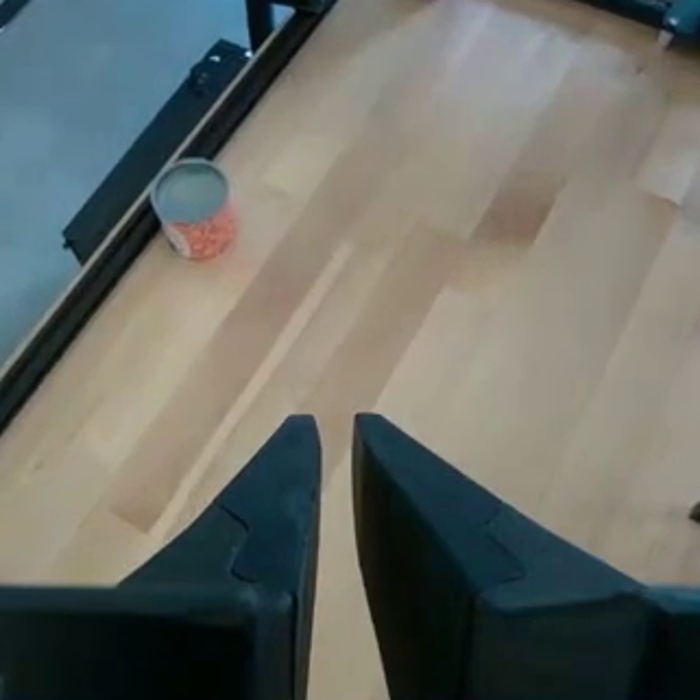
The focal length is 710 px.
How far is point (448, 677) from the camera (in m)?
0.07
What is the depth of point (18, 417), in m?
0.57
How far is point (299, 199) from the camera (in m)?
0.64
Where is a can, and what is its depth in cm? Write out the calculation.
Position in the image: (192, 201)
Edge pixels: (176, 161), (215, 254)
Size in pixels = √((215 − 176)² + (254 − 161)²) = 101 px
Actual size ≈ 8.4 cm
Depth = focal length × actual size ÷ size in pixels = 710 × 8.4 ÷ 101 = 59.0 cm
